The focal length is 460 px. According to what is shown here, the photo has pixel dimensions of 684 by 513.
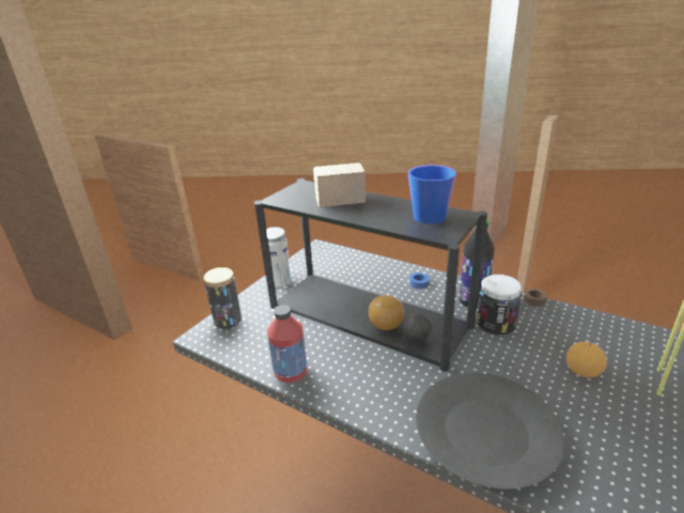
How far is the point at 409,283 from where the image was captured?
116.2 centimetres

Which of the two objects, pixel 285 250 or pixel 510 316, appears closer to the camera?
pixel 510 316

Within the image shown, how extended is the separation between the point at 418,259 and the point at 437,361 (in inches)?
78.86

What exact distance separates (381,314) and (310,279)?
0.29 meters

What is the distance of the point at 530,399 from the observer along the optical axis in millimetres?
800

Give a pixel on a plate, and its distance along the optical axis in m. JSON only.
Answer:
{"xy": [490, 431], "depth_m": 0.763}

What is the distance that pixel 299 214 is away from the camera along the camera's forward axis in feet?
3.05

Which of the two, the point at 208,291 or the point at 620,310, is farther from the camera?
the point at 620,310

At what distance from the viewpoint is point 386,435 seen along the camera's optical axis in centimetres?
77.1

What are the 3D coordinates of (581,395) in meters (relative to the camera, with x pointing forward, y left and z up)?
(0.824, -0.431, -0.250)

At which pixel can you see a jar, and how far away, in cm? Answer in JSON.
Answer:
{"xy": [498, 305], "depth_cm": 93.8}

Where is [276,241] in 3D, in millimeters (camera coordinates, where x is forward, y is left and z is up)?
(1117, 160, 38)

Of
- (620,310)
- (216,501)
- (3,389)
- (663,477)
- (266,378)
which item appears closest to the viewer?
(663,477)

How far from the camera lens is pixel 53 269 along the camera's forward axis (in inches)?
91.62

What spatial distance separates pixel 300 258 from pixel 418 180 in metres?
0.59

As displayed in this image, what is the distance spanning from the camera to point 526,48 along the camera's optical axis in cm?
256.3

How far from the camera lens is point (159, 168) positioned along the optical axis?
2470mm

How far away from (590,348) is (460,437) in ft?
1.00

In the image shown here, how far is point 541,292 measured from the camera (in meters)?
1.08
